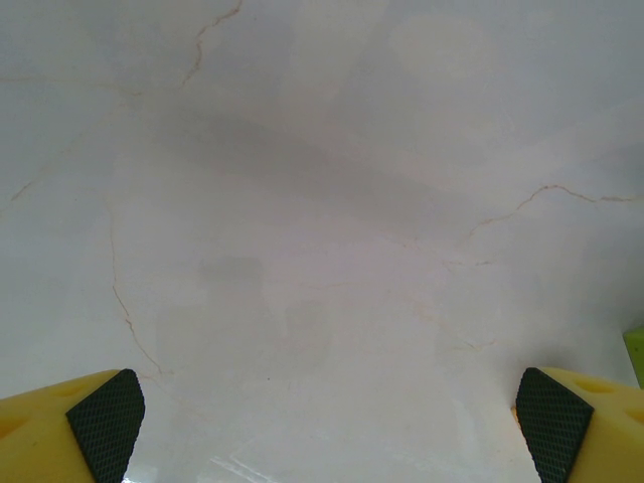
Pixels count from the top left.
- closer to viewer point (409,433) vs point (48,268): point (48,268)
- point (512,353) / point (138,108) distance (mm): 247
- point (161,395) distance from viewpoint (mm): 189
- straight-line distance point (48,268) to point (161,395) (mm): 80
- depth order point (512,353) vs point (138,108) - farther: point (512,353)
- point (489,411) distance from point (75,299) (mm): 228
